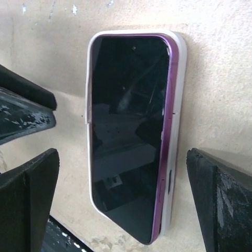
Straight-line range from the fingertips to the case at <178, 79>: 6cm.
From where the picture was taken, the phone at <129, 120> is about 15cm away.
